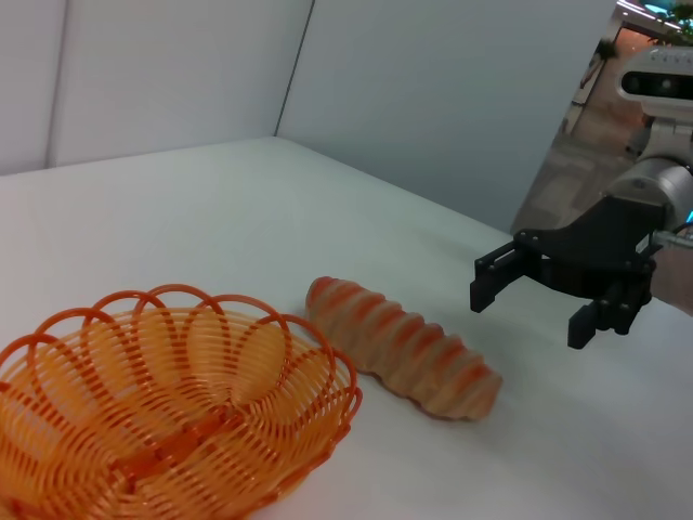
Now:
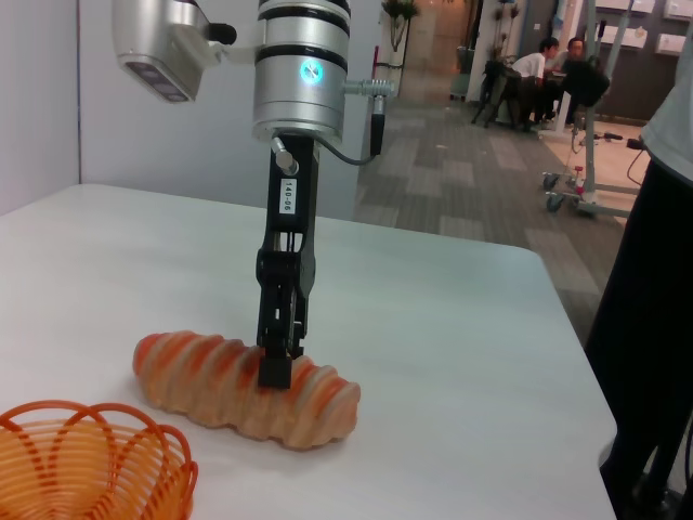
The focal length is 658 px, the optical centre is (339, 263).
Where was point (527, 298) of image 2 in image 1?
[677, 359]
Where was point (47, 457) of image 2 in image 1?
[235, 344]
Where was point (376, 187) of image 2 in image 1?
[524, 218]
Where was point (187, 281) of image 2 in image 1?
[354, 244]
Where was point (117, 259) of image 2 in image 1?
[297, 208]
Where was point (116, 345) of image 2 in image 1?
[289, 278]
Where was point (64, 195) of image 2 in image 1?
[260, 142]
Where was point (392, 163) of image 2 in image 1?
[548, 197]
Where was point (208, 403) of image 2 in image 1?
[363, 349]
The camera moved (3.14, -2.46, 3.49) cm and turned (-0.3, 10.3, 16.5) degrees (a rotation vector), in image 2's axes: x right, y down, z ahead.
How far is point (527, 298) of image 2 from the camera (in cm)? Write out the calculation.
In image 1: (677, 359)
Lens distortion: small
Corrected for the turn = (677, 359) rotated by (0.3, -10.3, -16.5) degrees = (552, 272)
Parallax in y = 272 - 298 = -26 px
Pixels from centre = 272 - 263 = 9 px
Depth = (focal length * move down - pixels from centre * move ahead) / parallax = (658 * (-2.46) - 9 * 3.49) / (-26) = (-1618.68 - 31.41) / (-26) = -1650.09 / (-26) = 63.5 cm
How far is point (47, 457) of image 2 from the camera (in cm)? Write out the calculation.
In image 1: (235, 344)
Lens distortion: small
Corrected for the turn = (235, 344) rotated by (0.3, -10.3, -16.5) degrees = (139, 389)
Parallax in x = 139 - 47 = 92 px
Pixels from centre = 139 - 339 = -200 px
Depth = (focal length * move right - pixels from centre * move ahead) / parallax = (658 * 3.14 - (-200) * 3.49) / 92 = (2066.12 - (-698)) / 92 = 2764.12 / 92 = 30.0 cm
